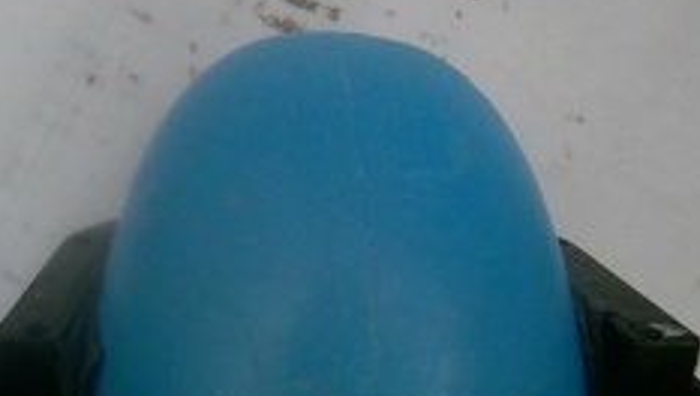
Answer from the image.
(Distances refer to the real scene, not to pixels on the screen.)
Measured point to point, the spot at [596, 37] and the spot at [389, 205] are 0.222 m apart.
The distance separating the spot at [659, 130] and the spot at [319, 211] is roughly 0.240 m.
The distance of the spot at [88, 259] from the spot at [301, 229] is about 0.036 m.
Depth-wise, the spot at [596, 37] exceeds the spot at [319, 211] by 0.195 m.
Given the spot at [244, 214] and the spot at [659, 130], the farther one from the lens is the spot at [659, 130].
